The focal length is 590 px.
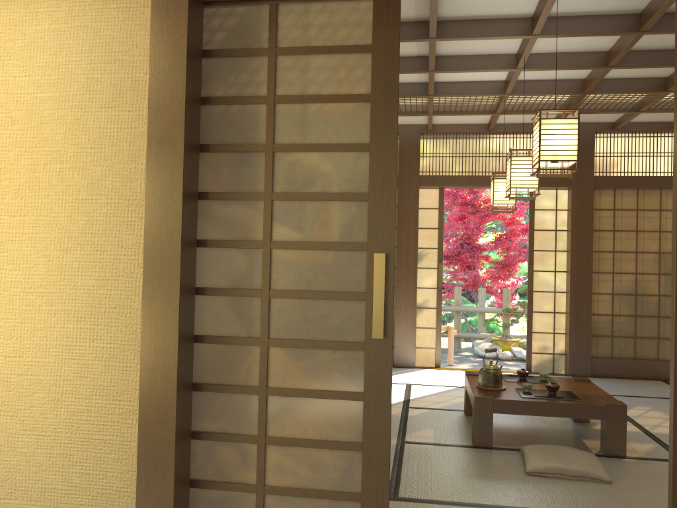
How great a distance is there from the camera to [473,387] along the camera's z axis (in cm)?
440

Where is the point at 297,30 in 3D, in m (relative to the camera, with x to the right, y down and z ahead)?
(-0.15, -0.83, 2.18)

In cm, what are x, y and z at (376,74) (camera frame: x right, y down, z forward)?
(14, -65, 212)

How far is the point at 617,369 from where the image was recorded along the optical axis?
270 inches

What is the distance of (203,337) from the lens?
220 centimetres

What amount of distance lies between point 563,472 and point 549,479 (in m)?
0.10

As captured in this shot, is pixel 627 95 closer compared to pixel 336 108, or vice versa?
pixel 336 108

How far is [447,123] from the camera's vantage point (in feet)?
23.4

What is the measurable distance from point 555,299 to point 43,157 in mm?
6268

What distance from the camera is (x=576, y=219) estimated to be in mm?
6916

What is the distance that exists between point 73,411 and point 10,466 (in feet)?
1.07

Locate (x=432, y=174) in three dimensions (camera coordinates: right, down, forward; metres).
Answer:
(1.17, -0.99, 7.26)

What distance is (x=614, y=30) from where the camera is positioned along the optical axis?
4079 millimetres

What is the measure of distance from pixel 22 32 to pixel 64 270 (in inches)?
35.8

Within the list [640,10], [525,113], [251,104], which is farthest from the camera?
[525,113]

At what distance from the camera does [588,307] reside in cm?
688

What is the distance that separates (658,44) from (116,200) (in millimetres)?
4393

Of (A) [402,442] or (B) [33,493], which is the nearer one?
(B) [33,493]

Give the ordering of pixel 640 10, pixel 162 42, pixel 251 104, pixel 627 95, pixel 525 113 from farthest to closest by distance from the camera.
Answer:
1. pixel 525 113
2. pixel 627 95
3. pixel 640 10
4. pixel 251 104
5. pixel 162 42

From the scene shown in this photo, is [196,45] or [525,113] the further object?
[525,113]

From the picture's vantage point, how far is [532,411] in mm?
4011

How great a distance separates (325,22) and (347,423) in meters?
1.47

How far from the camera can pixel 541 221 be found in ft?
23.5
